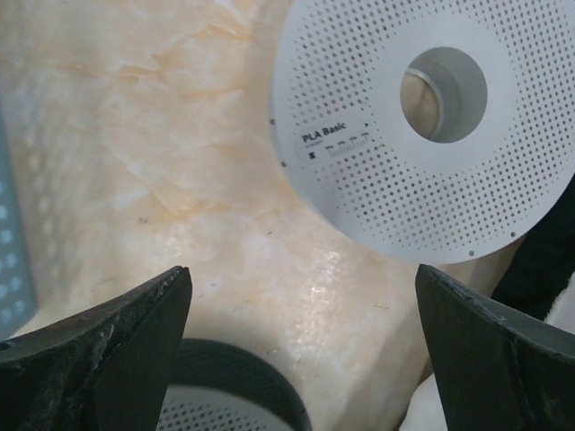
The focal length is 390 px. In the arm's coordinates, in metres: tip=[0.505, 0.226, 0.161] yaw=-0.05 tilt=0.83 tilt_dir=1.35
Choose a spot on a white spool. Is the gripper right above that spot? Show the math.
White spool: at (436, 197)
Going straight down, the gripper lands at: (272, 235)
Offset right in the image ≈ 0.091 m
Offset up in the image ≈ 0.029 m
Image right, in the arm's axes = (cos(yaw), sin(yaw)) = (cos(-0.05), sin(-0.05)) = (0.999, -0.050)
Image up, in the arm's axes = (-sin(yaw), cos(yaw)) = (0.050, 0.999)
Move = offset right · image right + offset up · image up = 0.091 · (0.999, -0.050) + 0.029 · (0.050, 0.999) = (0.092, 0.024) m
Goal = tip + move = (0.505, 0.226) + (0.092, 0.024) = (0.597, 0.250) m
Length of the move = √(0.092² + 0.024²) = 0.095 m
Lined up (within 0.02 m)? 0.095 ≥ 0.02, so no
